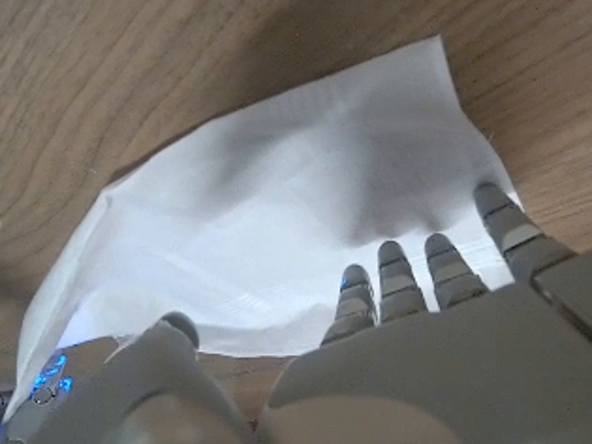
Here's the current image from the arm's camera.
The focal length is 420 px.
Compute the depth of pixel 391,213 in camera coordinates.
~7.0 inches

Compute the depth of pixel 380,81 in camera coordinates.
~5.7 inches

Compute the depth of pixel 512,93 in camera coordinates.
~5.6 inches

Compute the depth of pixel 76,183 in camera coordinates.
~9.0 inches

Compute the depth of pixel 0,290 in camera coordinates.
~15.0 inches

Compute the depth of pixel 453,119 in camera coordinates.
~6.0 inches

